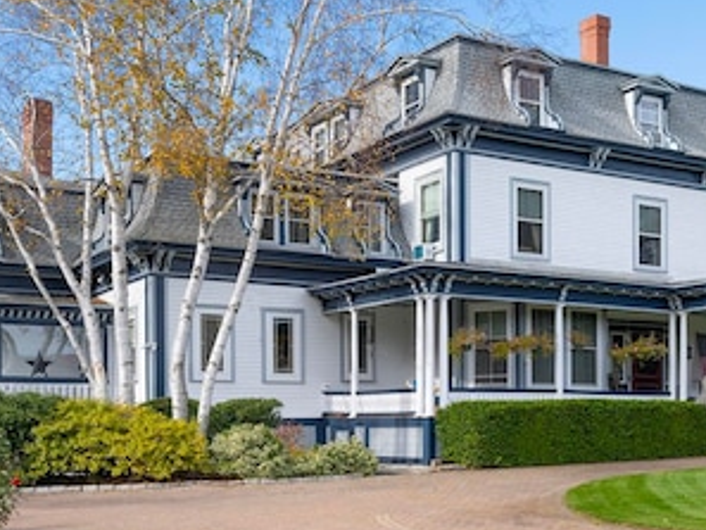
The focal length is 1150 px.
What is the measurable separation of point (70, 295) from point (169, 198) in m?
4.53

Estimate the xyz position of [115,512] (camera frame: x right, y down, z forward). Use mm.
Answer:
(-3212, 3342, 15495)

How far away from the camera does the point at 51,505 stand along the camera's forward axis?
55.3 ft

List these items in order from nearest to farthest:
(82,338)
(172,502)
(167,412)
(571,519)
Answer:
(571,519)
(172,502)
(167,412)
(82,338)

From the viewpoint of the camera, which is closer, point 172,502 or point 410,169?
point 172,502

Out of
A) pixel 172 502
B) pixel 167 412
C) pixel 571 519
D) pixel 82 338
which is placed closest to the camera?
pixel 571 519

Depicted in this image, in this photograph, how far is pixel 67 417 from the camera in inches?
780

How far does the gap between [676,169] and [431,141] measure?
7.49m

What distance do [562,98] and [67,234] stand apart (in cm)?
1336

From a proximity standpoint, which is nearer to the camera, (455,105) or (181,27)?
(181,27)

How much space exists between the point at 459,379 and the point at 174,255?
23.5ft

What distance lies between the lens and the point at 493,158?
2713cm

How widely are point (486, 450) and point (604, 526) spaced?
9480 mm

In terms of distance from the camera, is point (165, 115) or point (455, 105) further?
point (455, 105)

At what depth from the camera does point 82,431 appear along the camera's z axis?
775 inches

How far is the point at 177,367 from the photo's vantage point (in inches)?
866

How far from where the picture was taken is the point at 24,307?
27169 mm

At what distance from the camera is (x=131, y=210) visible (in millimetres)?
28248

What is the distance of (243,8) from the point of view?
21.2m

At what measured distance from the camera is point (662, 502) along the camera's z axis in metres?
14.7

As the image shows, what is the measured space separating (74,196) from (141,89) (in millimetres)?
11446

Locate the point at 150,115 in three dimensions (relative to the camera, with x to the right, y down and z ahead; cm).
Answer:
(-352, -261, 2006)

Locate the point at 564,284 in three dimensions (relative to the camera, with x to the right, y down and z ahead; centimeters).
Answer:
(473, 43, 2570)
